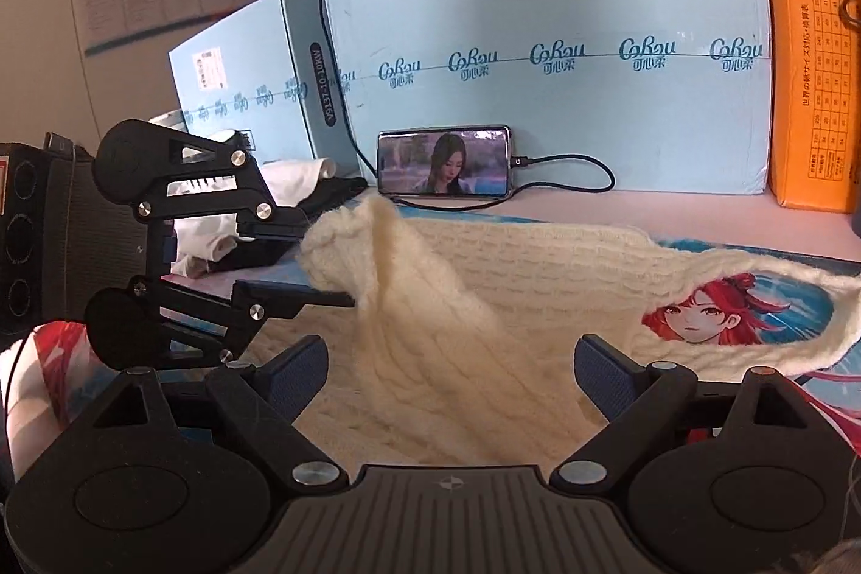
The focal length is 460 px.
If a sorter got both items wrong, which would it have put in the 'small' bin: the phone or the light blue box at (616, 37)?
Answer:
The light blue box.
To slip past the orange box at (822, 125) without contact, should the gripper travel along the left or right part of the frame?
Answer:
Left.
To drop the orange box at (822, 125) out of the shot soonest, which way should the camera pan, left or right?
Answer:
Left.
